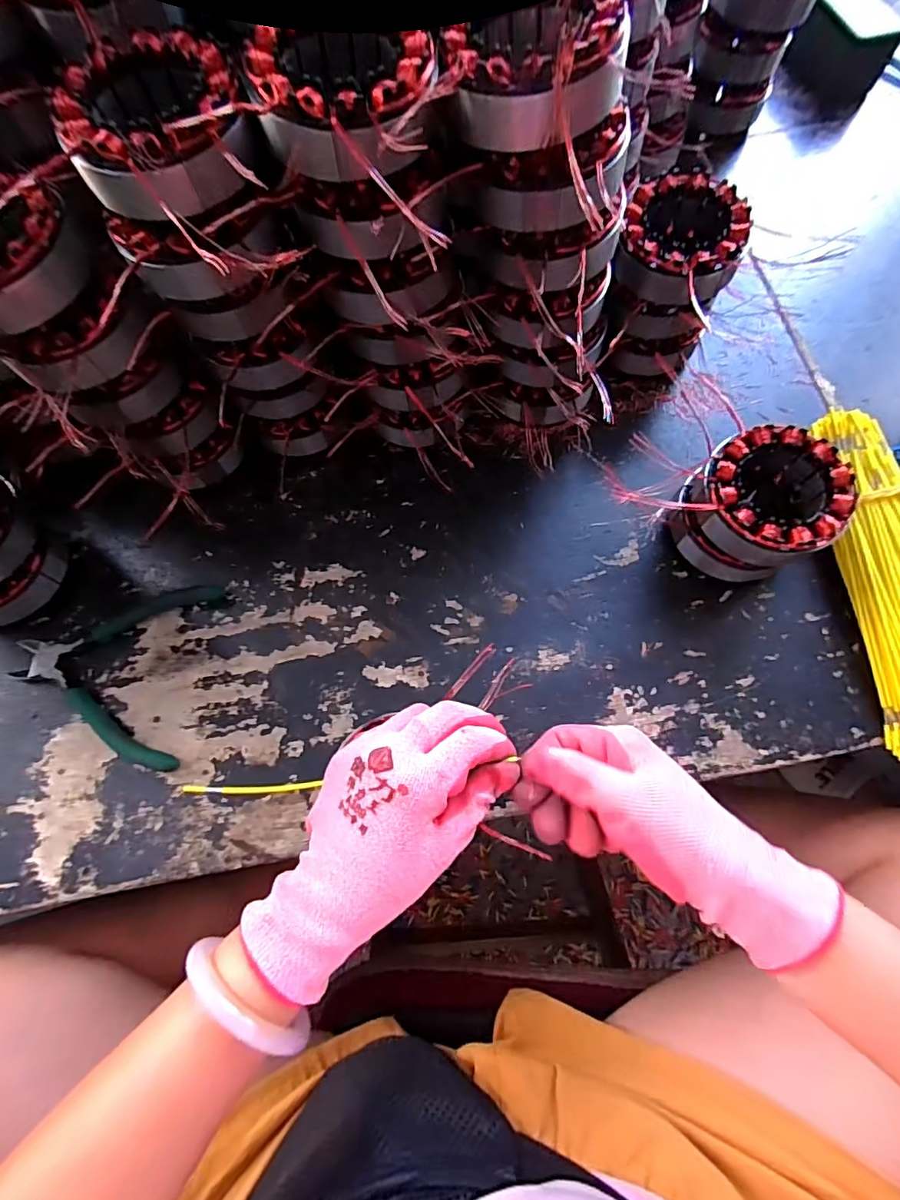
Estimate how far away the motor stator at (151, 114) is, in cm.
24.4
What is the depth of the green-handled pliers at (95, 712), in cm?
36.4
